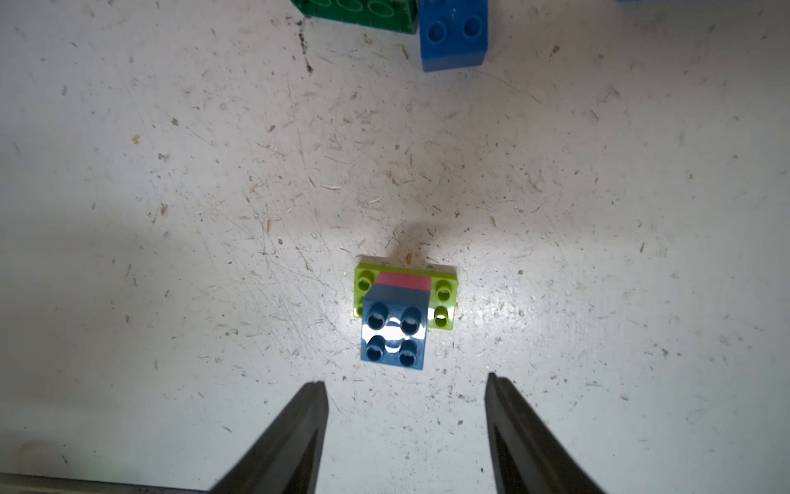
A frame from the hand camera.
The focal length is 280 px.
I'm teleoperating. How do I nudge the gripper in its own frame to get to the blue square brick at [454, 21] (cm)? Number only. Positive means left and down and forward.

(-2.4, -11.7, 10.1)

